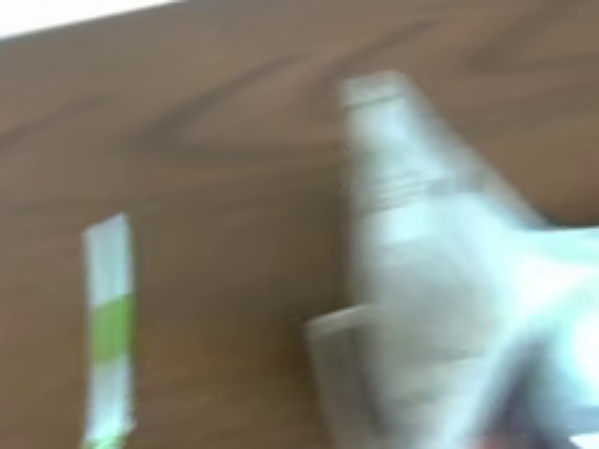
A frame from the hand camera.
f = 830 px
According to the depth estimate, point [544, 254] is 18.7 cm from the camera.
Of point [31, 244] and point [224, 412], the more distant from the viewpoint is point [31, 244].
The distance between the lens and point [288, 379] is 39.6 cm.
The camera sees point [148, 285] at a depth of 43.1 cm.
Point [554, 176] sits 44.7 cm from the camera.
